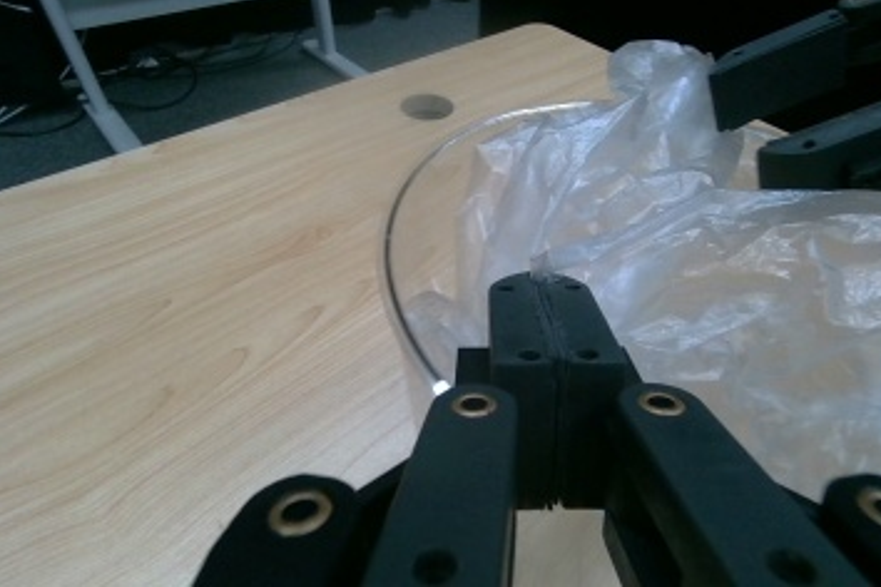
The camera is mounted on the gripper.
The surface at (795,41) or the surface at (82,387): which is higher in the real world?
The surface at (795,41)
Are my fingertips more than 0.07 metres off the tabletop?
Yes
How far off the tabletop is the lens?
0.256 metres
